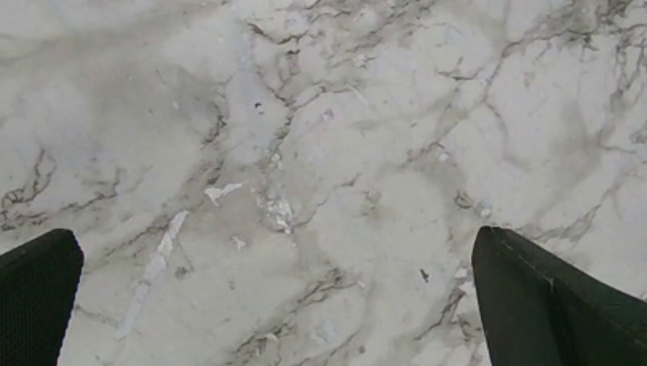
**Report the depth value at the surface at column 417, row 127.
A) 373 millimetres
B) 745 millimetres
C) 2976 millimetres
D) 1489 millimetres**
A

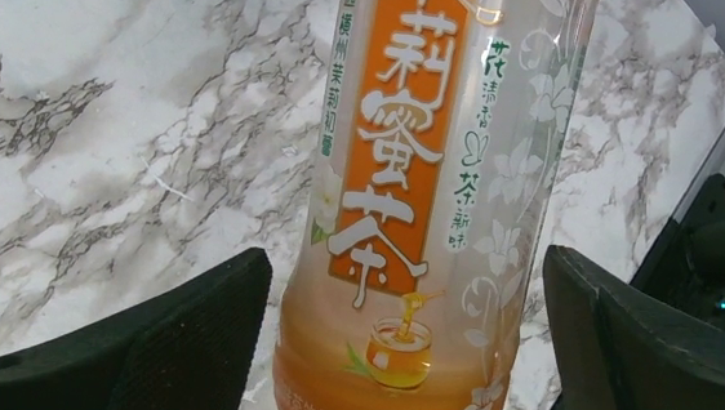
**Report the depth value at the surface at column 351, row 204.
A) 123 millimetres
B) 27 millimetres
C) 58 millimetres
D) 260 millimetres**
A

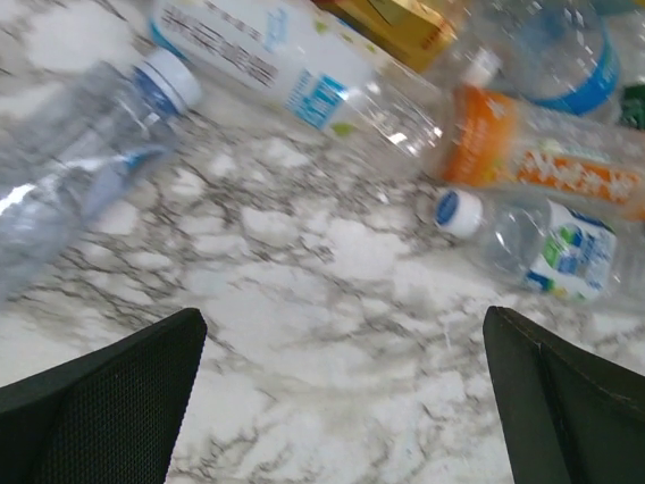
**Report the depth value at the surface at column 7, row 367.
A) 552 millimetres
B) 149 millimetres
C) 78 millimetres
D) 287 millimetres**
D

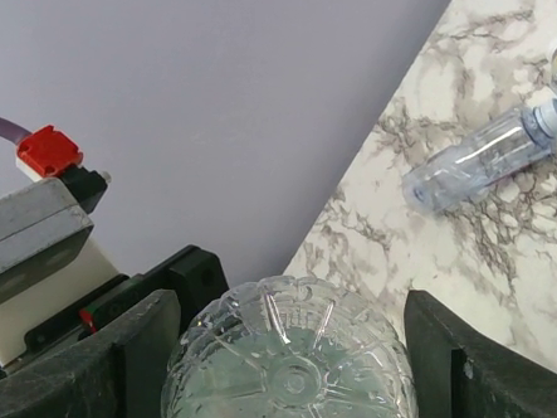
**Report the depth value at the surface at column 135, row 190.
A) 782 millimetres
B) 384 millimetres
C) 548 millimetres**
A

